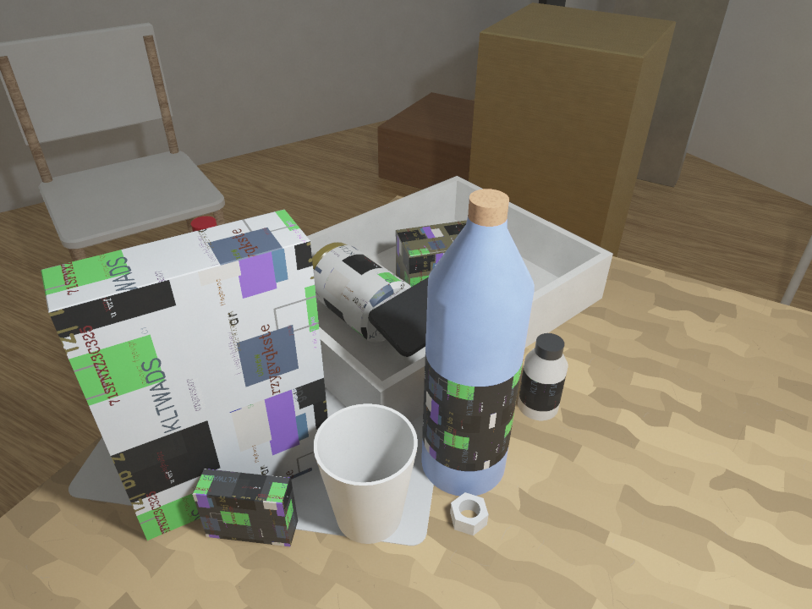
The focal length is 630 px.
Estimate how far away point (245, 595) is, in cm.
55.3
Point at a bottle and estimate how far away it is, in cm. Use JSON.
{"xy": [543, 378], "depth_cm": 67.6}
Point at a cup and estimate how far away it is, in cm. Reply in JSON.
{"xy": [366, 458], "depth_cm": 61.7}
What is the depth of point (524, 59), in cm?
162.4
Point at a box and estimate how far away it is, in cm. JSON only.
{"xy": [196, 358], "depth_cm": 50.5}
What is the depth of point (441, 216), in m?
1.033
